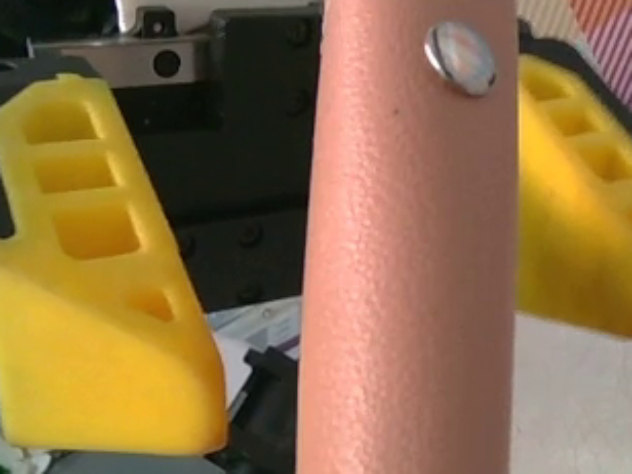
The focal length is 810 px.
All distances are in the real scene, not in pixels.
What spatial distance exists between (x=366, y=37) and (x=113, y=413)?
66mm

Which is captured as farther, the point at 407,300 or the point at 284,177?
the point at 284,177

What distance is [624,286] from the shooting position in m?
0.136

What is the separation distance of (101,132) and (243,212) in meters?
0.059

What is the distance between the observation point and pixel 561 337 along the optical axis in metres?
0.574

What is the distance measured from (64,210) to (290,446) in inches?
15.00

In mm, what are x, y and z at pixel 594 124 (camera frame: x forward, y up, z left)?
(157, 22, -55)

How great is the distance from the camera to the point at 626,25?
70.0cm

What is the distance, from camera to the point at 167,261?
112 mm

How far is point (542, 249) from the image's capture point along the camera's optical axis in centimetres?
15.4

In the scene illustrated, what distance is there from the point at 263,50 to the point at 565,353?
0.453m

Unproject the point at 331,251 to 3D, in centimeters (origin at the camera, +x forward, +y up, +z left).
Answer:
(6.1, -0.1, -0.1)

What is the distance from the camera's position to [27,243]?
0.358ft

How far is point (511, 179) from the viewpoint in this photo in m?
0.062

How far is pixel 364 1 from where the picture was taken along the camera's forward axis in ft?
0.217

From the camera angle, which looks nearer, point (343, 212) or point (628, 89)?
point (343, 212)

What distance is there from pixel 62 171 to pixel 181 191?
0.055 m

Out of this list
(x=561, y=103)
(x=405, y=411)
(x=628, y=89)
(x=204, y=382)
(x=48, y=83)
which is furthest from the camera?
(x=628, y=89)

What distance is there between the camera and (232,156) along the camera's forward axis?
0.177m

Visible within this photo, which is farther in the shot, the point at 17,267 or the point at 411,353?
the point at 17,267

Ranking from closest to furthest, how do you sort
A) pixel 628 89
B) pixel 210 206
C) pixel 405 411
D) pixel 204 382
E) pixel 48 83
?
pixel 405 411, pixel 204 382, pixel 48 83, pixel 210 206, pixel 628 89

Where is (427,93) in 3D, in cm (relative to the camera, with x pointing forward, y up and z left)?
(6.1, 1.1, -0.9)
